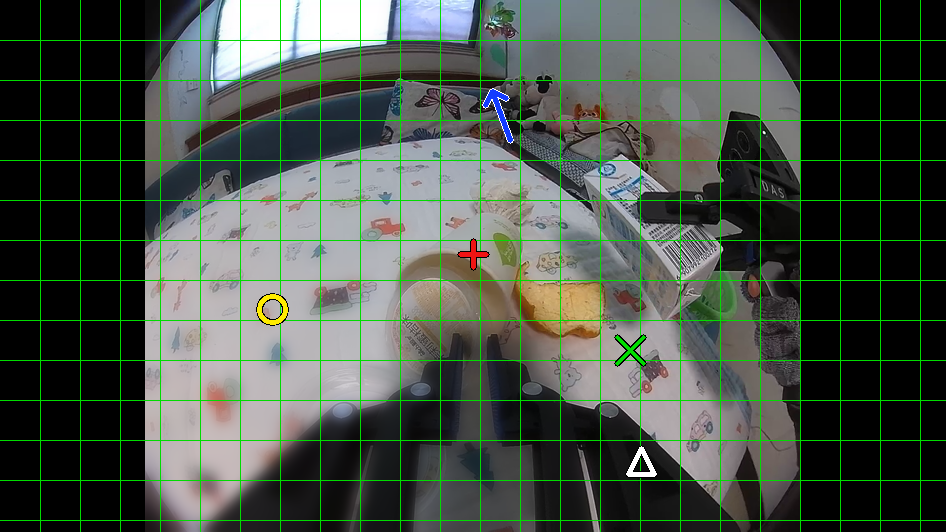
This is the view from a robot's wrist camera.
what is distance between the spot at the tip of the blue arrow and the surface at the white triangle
149.0 centimetres

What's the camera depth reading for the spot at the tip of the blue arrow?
108.7 centimetres

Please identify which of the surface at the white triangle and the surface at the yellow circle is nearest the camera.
The surface at the white triangle

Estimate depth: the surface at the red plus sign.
12.4 centimetres

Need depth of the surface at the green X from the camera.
17.6 centimetres

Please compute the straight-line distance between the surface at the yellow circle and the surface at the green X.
30.1 centimetres

